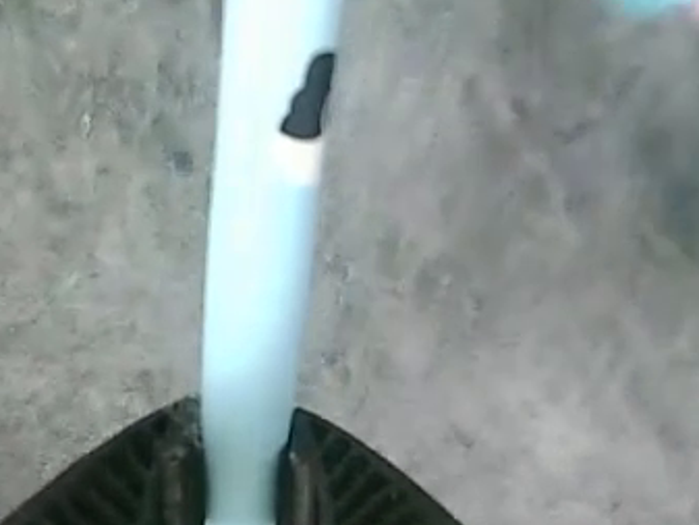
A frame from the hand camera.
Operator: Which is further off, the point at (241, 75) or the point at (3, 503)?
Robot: point at (3, 503)
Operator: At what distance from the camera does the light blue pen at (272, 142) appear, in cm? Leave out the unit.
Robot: 9.7
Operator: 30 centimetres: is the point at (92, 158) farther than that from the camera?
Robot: no
